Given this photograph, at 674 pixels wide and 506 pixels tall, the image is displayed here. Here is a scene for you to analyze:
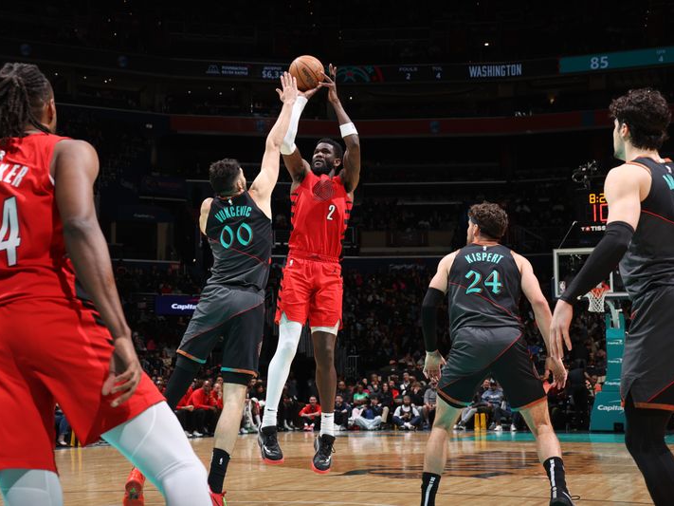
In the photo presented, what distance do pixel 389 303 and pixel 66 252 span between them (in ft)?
90.5

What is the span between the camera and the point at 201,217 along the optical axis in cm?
631

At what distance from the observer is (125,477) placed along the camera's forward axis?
28.3ft

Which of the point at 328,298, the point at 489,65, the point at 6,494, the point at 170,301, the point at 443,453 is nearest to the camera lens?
the point at 6,494

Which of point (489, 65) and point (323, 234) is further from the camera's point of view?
point (489, 65)

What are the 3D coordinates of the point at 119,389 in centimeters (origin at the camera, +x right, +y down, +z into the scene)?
(-64, 40, 252)

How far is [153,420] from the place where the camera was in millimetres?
2612

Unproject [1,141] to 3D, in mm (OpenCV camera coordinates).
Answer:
(-1104, -365, 2800)

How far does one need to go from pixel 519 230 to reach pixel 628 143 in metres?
28.2

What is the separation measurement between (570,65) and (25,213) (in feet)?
112

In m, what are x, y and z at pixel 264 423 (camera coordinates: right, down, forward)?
(-0.57, 1.34, 6.72)

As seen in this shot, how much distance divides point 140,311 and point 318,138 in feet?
38.0

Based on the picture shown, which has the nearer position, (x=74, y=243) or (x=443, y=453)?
(x=74, y=243)

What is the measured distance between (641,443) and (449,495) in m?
3.02

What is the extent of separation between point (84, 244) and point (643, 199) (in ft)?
7.75

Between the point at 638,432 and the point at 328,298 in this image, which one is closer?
the point at 638,432

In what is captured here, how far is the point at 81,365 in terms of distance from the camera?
2561mm

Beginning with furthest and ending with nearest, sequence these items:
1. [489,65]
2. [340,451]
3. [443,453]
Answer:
[489,65] > [340,451] > [443,453]

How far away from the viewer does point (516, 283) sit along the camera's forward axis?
17.7 ft

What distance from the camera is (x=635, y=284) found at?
3.76 meters

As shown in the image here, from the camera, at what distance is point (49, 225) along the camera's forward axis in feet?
8.76

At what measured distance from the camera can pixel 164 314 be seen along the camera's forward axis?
2703 centimetres

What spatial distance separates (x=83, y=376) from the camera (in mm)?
2555
